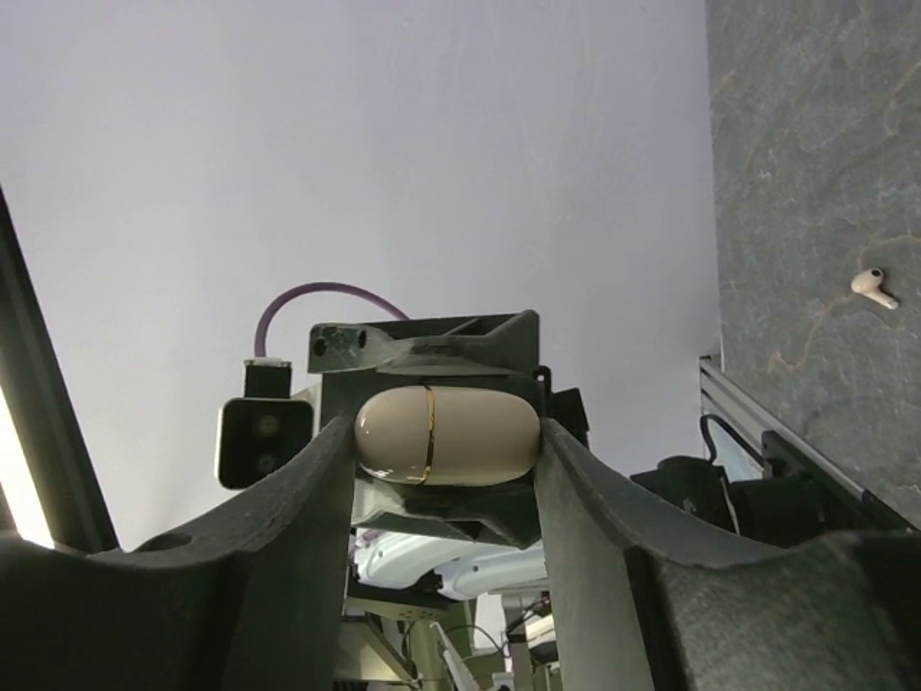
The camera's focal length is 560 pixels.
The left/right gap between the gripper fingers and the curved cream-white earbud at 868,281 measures 26 centimetres to the right.
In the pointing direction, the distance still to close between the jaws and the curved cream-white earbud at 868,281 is 18 centimetres.
